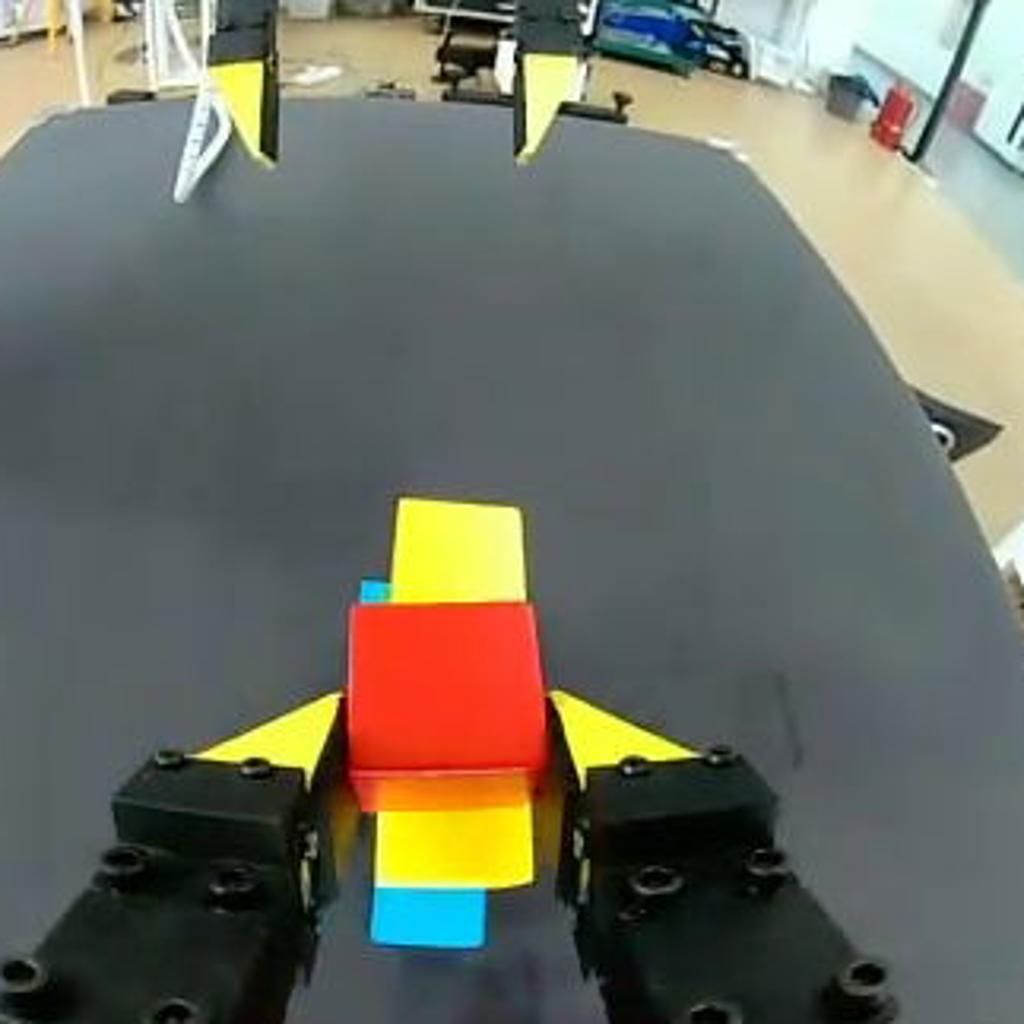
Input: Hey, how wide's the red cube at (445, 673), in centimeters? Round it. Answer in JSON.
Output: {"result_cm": 3}
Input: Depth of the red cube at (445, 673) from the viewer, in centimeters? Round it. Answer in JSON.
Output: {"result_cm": 10}
